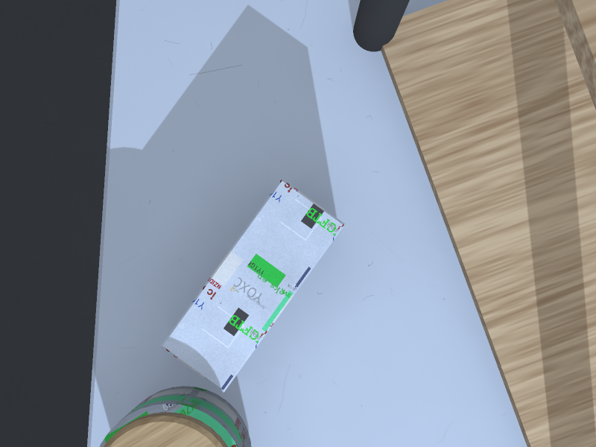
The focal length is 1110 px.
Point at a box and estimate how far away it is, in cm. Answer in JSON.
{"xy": [252, 285], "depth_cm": 46.7}
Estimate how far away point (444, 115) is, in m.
0.527
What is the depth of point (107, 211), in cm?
53.6
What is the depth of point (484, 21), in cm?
52.8
